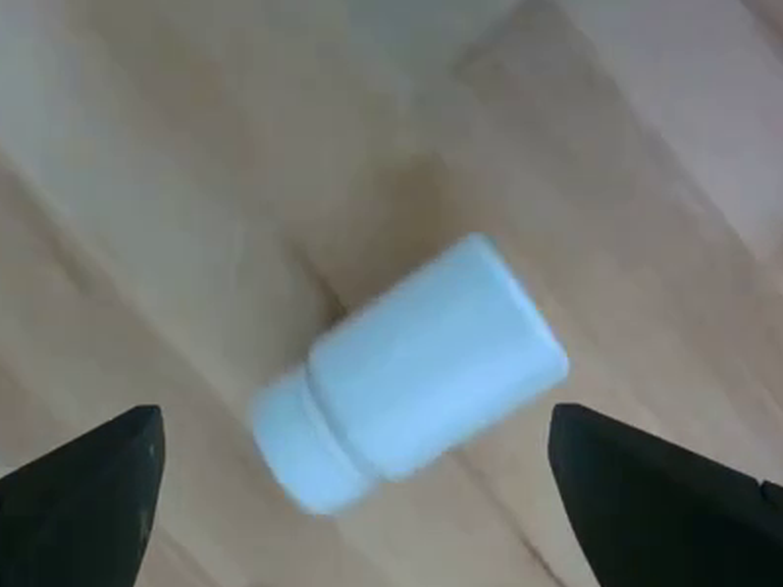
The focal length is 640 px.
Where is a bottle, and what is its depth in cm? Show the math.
Pixel: (444, 354)
Edge pixels: (271, 471), (529, 298)
Size in the image = √((529 − 271)² + (471 − 298)²) = 311 px
Real size ≈ 7.1 cm
Depth = focal length × real size ÷ size in the image = 640 × 7.1 ÷ 311 = 14.6 cm
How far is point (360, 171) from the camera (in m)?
0.170
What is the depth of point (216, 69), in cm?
16.9
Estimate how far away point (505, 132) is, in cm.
16.3
